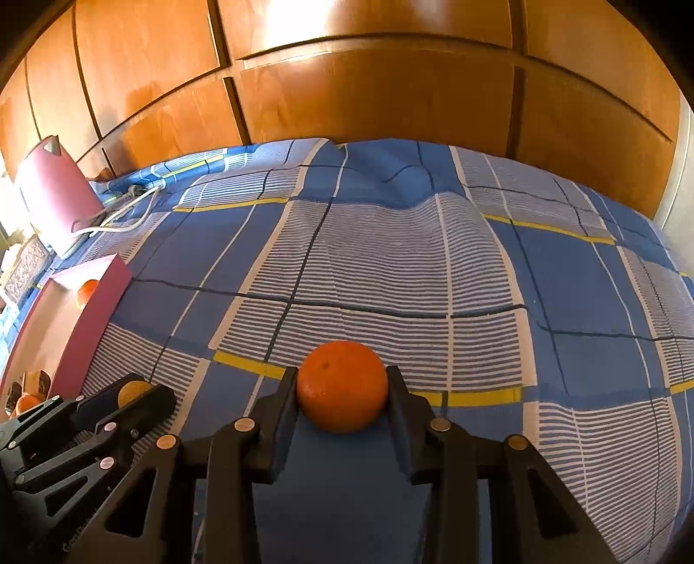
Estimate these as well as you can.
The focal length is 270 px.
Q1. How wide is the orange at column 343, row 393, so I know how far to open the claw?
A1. Roughly 3.6 centimetres.

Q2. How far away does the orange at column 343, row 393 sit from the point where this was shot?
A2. Roughly 9.5 centimetres.

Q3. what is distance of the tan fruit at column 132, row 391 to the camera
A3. Roughly 10.8 centimetres.

